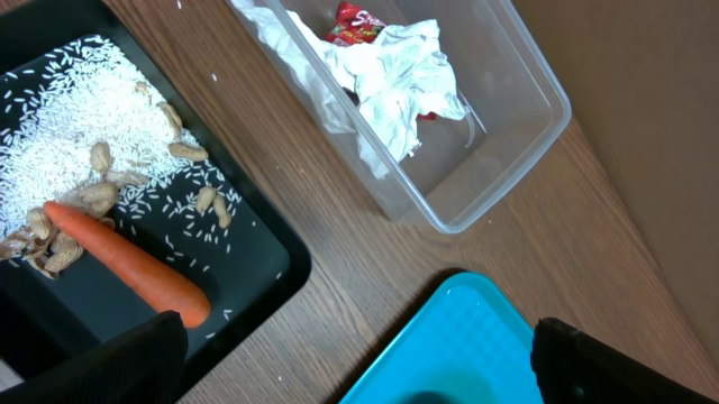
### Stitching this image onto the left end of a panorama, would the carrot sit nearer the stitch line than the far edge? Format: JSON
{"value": "no"}

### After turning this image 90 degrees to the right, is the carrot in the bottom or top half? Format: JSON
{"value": "top"}

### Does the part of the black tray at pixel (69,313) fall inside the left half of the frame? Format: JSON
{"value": "yes"}

